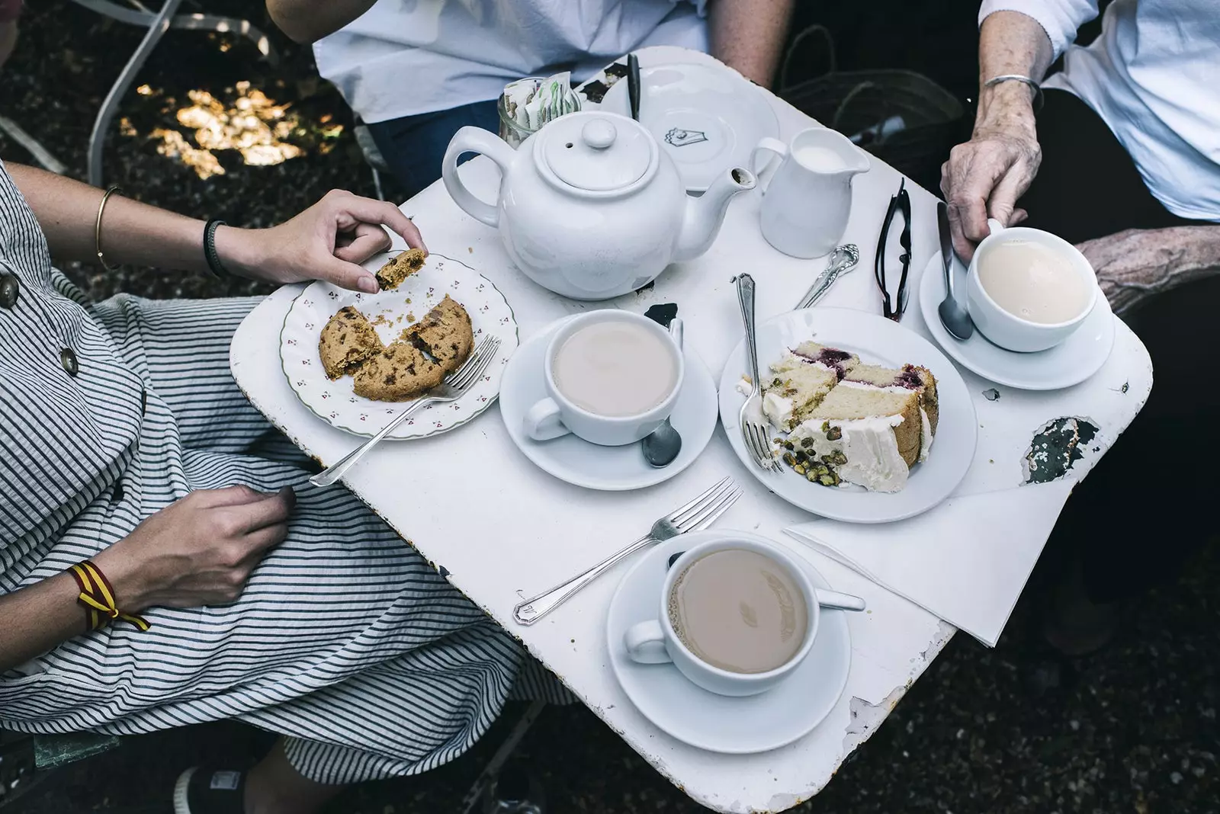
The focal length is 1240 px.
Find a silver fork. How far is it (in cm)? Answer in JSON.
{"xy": [656, 534], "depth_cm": 90.5}
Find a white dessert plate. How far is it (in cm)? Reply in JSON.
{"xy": [869, 351], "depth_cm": 99.2}
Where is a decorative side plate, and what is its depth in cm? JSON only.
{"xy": [390, 328], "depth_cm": 98.6}
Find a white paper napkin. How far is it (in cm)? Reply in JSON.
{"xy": [953, 553], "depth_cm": 91.3}
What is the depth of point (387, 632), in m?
1.034
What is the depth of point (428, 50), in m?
1.330
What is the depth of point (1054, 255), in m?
1.013
